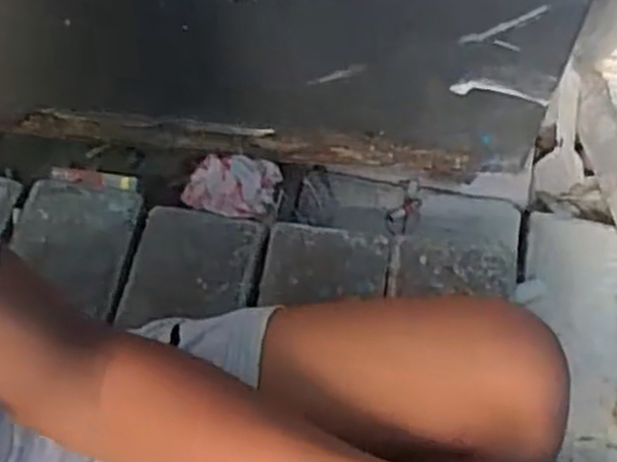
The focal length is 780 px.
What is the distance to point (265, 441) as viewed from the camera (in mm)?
437

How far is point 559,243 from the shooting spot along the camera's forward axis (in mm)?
741

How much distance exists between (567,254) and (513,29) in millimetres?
251

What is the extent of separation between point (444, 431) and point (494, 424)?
0.031m

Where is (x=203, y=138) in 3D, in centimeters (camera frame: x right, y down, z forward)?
(-9.7, -8.5, 71.1)

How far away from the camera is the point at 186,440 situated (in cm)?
42.9

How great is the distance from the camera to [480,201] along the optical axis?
776 mm

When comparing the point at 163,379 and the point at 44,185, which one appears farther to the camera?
the point at 44,185

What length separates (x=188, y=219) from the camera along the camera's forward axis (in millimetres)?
704

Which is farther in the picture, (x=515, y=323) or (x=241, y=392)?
(x=515, y=323)

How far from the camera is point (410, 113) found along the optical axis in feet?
2.143

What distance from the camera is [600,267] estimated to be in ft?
2.355

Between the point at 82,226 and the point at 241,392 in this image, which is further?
the point at 82,226

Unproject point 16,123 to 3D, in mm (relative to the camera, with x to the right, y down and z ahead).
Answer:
(-275, -102, 724)

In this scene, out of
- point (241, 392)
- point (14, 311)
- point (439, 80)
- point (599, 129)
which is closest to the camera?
point (14, 311)

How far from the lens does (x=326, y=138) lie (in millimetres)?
688

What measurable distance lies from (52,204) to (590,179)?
1.796 ft

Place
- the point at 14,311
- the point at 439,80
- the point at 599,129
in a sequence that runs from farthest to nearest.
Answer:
1. the point at 599,129
2. the point at 439,80
3. the point at 14,311

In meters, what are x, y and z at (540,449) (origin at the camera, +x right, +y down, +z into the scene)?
(0.147, 0.139, 0.496)

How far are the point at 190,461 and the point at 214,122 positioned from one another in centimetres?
34.1

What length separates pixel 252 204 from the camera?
711mm

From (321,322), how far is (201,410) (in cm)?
10.7

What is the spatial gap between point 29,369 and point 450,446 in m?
0.253
